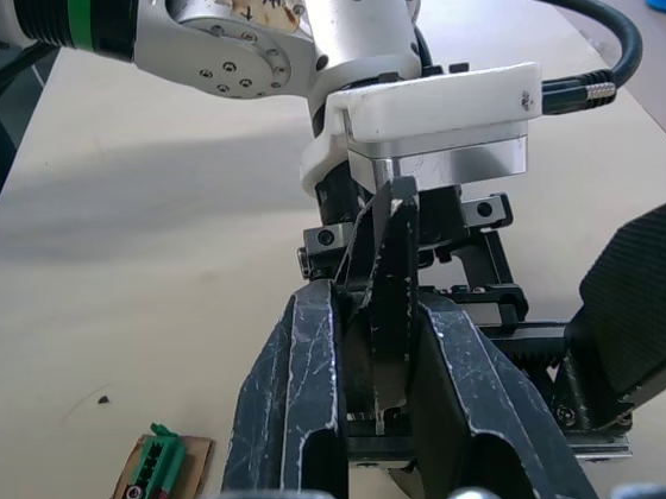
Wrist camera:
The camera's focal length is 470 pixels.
Question: Which one is more in the foreground, pixel (488, 347) or pixel (26, 326)? Answer in JSON.
Answer: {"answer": "pixel (488, 347)"}

Question: How far off is pixel (488, 347) from pixel (402, 199) (centimetres)? Answer in JSON.
Answer: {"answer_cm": 2.7}

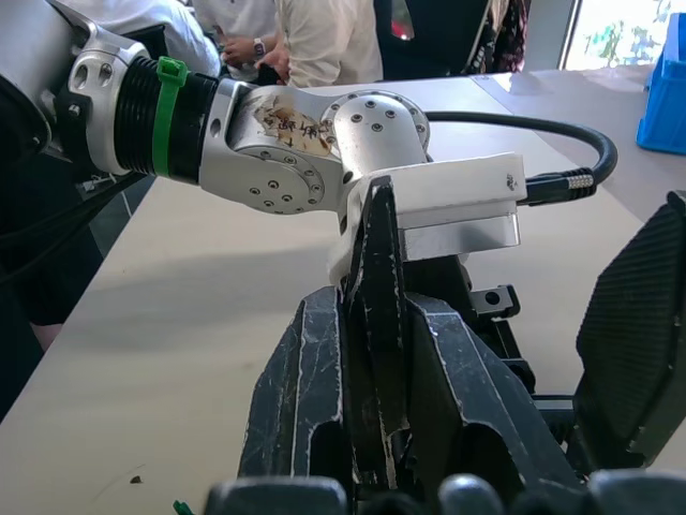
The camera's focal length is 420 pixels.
Question: Which one is more in the foreground, pixel (598, 362) or pixel (354, 73)? Answer in JSON.
Answer: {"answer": "pixel (598, 362)"}

Question: How far off is pixel (150, 109) from pixel (494, 428) (centimetres)? Answer in JSON.
Answer: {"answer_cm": 20.1}

